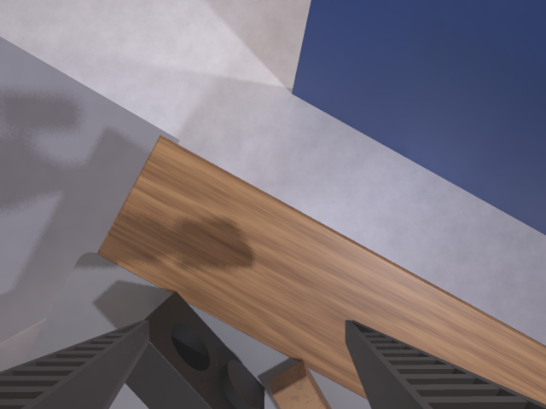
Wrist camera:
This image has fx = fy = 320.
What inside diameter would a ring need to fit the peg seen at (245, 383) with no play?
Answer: 0.03 m
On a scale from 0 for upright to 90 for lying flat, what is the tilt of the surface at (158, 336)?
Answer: 0 degrees
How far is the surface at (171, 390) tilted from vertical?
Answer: 90 degrees
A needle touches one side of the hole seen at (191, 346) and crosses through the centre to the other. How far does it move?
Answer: 0.03 m
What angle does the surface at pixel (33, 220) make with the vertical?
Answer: 0 degrees
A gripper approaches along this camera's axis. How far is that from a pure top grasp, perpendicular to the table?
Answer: 2 degrees
